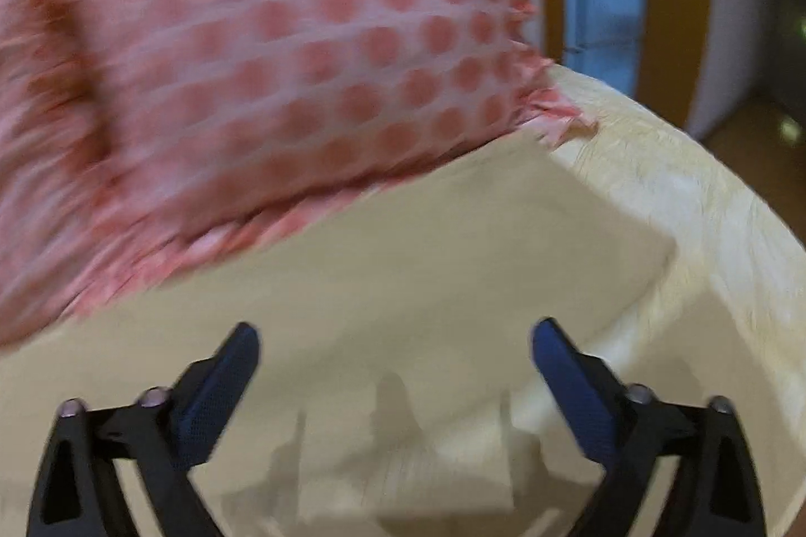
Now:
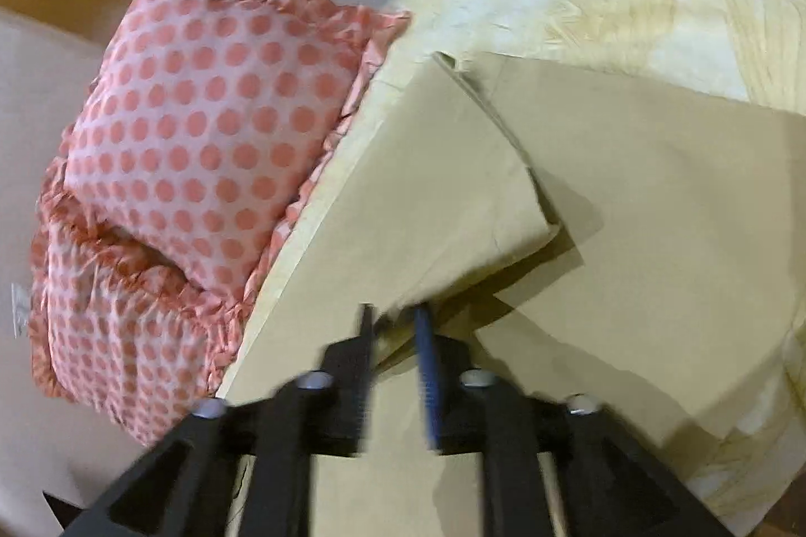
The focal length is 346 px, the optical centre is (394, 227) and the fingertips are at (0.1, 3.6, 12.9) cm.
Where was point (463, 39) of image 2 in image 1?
[684, 241]
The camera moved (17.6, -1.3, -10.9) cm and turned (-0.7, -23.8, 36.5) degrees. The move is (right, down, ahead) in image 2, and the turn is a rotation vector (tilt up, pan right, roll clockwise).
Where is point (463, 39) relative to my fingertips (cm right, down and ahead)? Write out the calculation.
Same point in image 1: (684, 241)
Lens distortion: too large to triangulate
Depth by eye: about 20.1 cm
Right of the camera: about 4.5 cm
Down from the camera: about -12.4 cm
From the fingertips = (right, down, depth) - fingertips = (4.5, -12.4, 20.1) - (0.1, 3.6, 12.9) = (4.4, -16.0, 7.2) cm
Is that point where the fingertips would close? no
